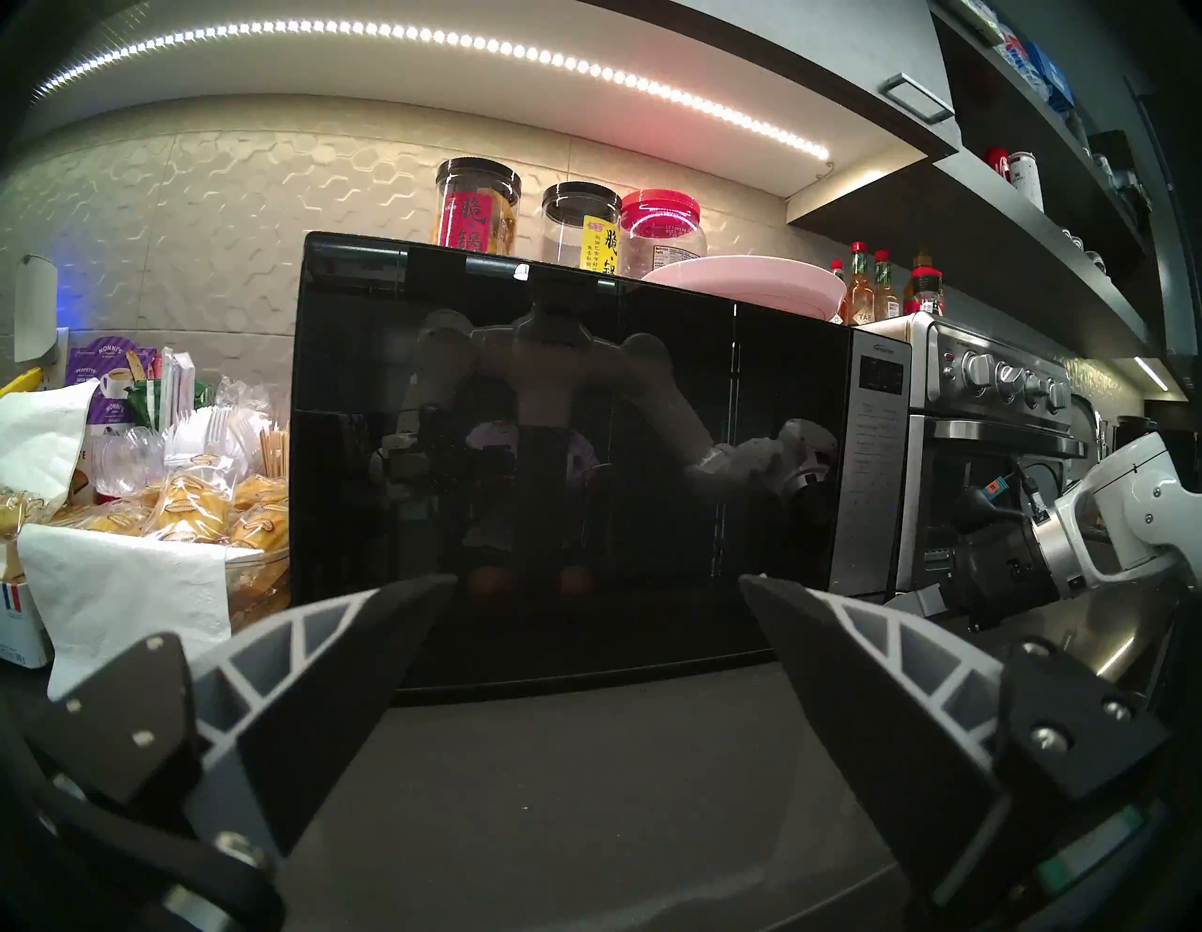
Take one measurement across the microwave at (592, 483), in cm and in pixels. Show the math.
Real span ≈ 29.1 cm
Edges: (575, 681), (610, 276)
Apparent span = √((610 - 575)² + (681 - 276)²) = 407 px
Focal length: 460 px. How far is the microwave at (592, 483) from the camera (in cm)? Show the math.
Distance = focal length × real span / apparent span = 460 × 29.1 / 407 = 32.9 cm
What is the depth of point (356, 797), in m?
0.203
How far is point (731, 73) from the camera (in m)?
0.463
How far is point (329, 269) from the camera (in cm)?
25.1
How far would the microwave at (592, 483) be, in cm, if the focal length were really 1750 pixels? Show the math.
Distance = focal length × real span / apparent span = 1750 × 29.1 / 407 = 125.1 cm
